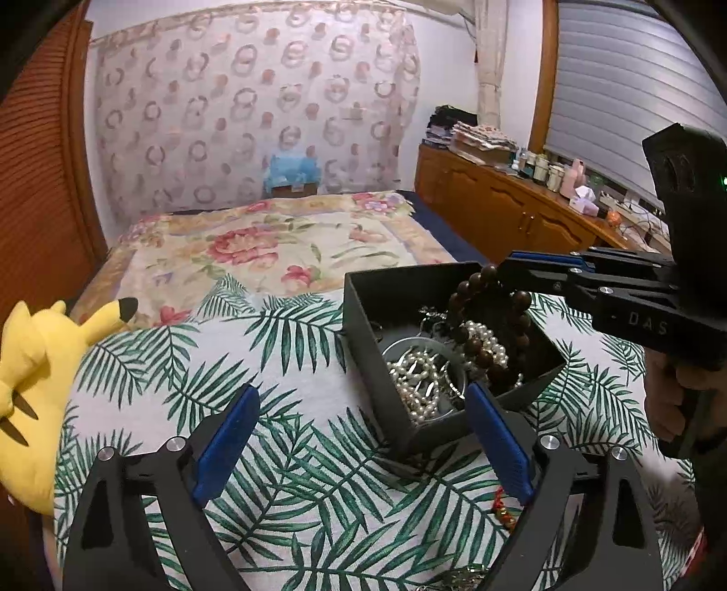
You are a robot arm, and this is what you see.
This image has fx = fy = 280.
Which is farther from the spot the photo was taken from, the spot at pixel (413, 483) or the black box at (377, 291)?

The farther one is the black box at (377, 291).

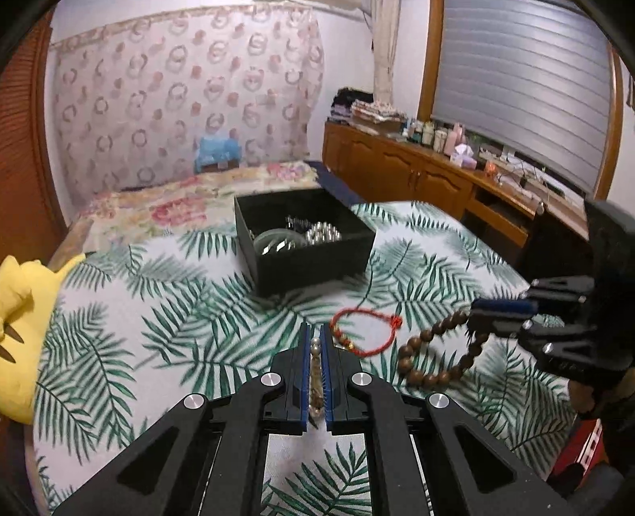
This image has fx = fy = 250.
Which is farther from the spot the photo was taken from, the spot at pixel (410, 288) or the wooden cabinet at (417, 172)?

The farther one is the wooden cabinet at (417, 172).

